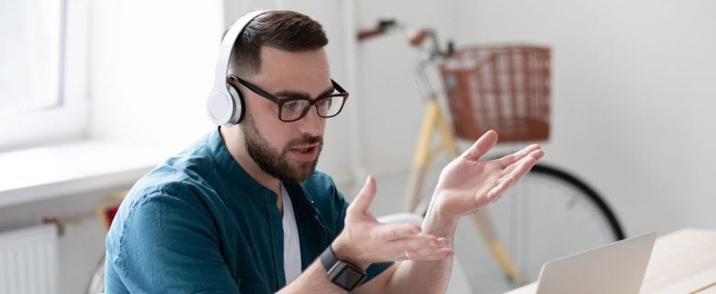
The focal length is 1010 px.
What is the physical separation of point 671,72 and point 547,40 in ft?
1.51

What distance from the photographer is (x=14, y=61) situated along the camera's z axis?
114 inches

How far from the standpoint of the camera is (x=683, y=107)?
3234 millimetres

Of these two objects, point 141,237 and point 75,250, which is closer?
point 141,237

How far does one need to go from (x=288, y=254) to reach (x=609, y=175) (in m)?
1.98

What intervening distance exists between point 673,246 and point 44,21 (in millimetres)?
1885

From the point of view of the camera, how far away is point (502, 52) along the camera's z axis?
10.1 ft

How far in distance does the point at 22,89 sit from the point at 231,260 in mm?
1617

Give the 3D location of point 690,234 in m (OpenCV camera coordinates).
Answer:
(0.72, 0.19, 2.17)

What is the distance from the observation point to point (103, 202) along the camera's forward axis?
2623mm

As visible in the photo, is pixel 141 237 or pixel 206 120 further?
pixel 206 120

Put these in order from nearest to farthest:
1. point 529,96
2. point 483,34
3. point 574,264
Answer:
point 574,264, point 529,96, point 483,34

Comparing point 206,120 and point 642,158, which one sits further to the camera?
point 642,158

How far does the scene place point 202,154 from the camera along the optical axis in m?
1.66

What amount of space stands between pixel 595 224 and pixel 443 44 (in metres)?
0.83

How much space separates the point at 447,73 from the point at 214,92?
1.56 meters

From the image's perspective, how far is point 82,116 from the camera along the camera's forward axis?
3090 mm

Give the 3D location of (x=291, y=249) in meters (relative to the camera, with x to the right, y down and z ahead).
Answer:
(-0.12, 0.18, 1.76)

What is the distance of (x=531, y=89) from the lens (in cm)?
311

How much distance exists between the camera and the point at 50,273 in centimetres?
257

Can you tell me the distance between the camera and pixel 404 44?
11.3 feet

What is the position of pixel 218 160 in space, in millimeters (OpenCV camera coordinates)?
(-230, 22, 1655)

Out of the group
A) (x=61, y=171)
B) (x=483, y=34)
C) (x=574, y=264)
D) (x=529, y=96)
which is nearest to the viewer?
(x=574, y=264)
